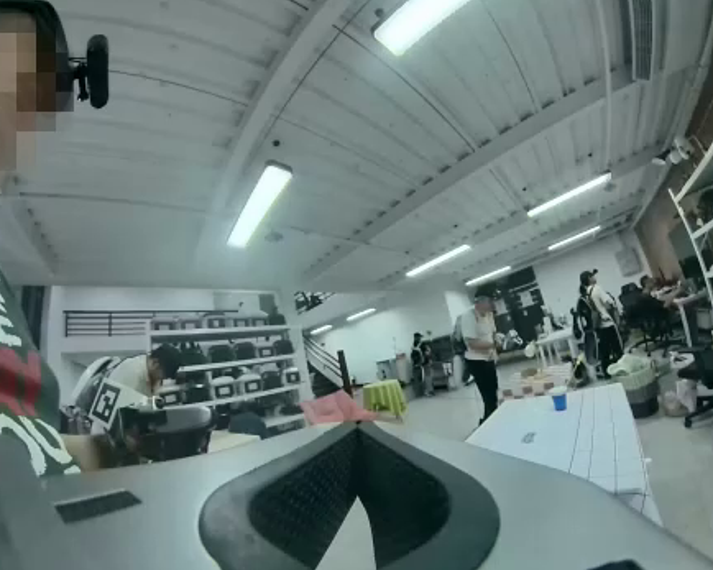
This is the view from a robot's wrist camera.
distance from camera to the cup at (561, 403): 0.77 m
the point at (212, 183) camera distance: 2.00 m
the point at (533, 160) range from camera: 2.44 m
measured distance the point at (533, 160) to the cup at (561, 403): 2.89 m
camera proximity the point at (450, 127) vs the point at (482, 170): The point at (450, 127)
the point at (516, 156) distance to camera: 2.38 m
estimated depth of the point at (432, 253): 4.92 m
sensor-to-point at (220, 332) distance: 2.96 m
